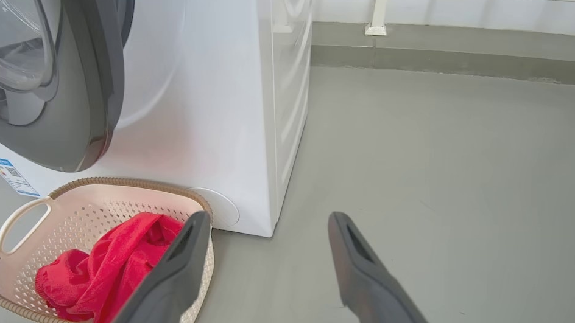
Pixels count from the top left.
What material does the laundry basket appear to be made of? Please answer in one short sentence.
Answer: The basket appears to be made of plastic.
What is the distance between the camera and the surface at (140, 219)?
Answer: roughly 392 mm
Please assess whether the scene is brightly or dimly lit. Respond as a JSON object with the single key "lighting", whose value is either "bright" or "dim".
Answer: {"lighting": "bright"}
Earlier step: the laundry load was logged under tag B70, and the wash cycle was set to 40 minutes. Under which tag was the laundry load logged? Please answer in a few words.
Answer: Tag B70.
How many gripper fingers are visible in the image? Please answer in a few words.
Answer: Two gripper fingers.
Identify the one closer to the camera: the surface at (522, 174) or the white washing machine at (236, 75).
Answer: the white washing machine at (236, 75)
